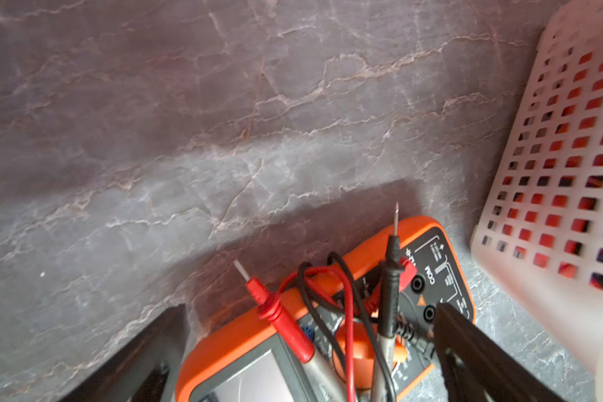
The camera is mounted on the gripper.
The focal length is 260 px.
- closest to claw, the multimeter near (241, 365) or the white basket near (527, 243): the multimeter
